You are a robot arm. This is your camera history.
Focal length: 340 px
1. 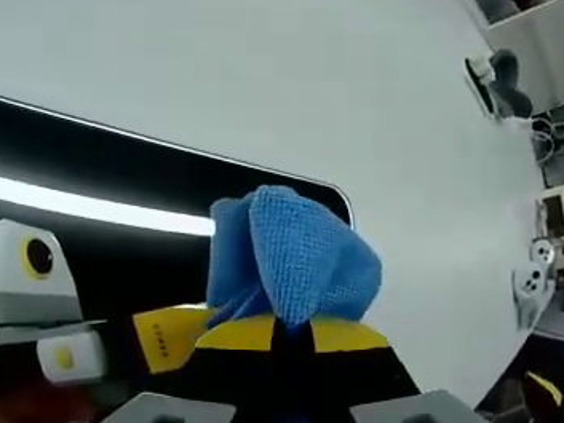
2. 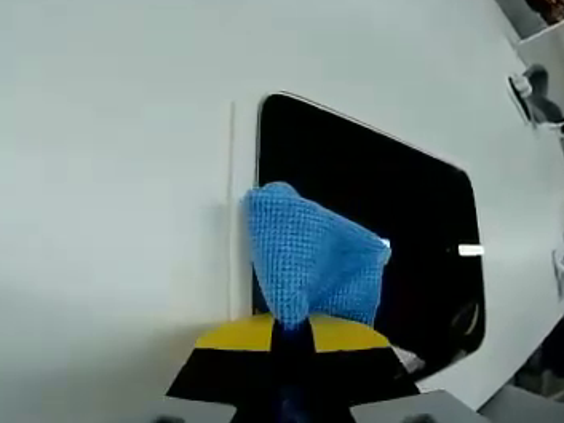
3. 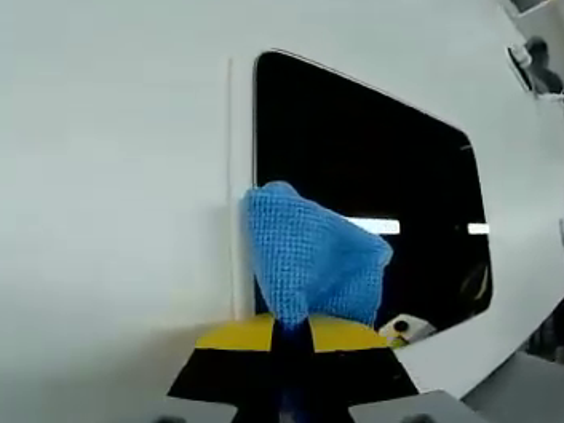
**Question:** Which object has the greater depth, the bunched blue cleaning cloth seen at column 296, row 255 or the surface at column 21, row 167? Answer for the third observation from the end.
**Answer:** the bunched blue cleaning cloth seen at column 296, row 255

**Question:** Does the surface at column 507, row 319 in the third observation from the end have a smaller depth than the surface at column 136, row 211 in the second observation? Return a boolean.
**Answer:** false

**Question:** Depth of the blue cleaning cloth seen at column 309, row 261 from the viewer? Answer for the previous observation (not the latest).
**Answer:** 125 mm

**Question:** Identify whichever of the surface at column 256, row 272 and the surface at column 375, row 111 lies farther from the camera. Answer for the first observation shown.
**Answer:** the surface at column 375, row 111

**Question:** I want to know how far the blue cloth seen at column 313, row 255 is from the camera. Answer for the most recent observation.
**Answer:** 126 mm

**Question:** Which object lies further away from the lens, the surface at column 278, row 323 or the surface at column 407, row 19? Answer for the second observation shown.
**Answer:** the surface at column 407, row 19

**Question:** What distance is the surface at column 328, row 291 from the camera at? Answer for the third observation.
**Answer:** 129 mm

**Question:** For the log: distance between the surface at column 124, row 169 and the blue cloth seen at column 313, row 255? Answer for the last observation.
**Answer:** 81 mm

